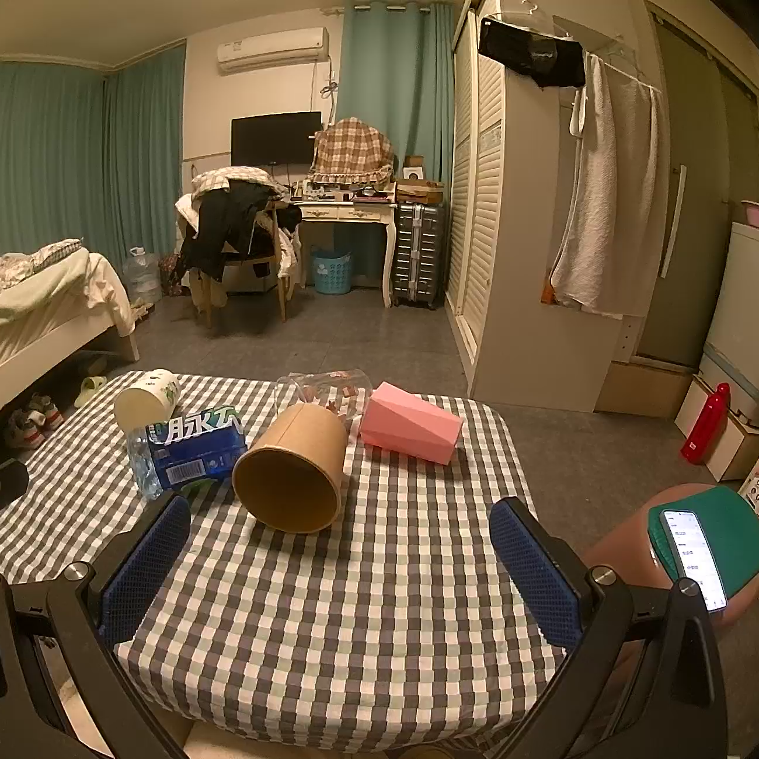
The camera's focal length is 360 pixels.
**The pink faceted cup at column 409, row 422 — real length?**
9.6 centimeters

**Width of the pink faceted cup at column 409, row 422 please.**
5.9 centimeters

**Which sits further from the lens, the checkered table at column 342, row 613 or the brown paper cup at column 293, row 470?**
The brown paper cup

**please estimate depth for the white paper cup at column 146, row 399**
35.3 centimeters

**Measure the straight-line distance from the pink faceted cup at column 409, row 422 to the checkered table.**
19.1 centimeters

